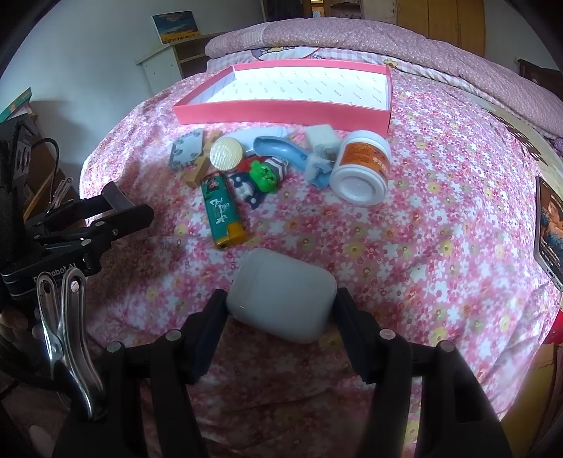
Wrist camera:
Q: From the camera's viewpoint, is the spot at (120, 159) closer in than the spot at (296, 155)? Return JSON.
A: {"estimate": false}
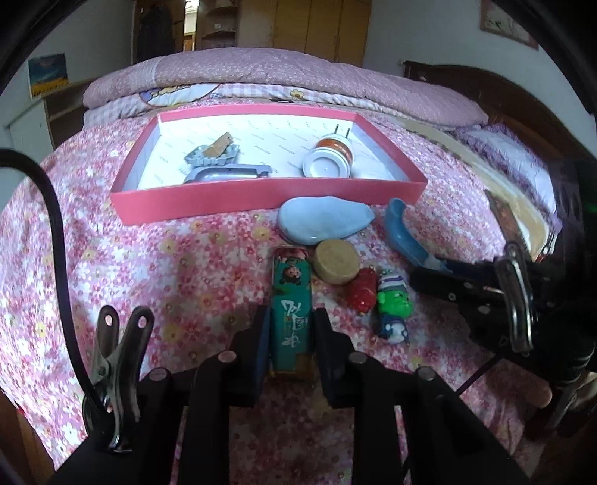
Q: From the camera's viewpoint, is the spot at (148, 114) closer in than the spot at (339, 105)? Return JSON.
A: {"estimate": true}
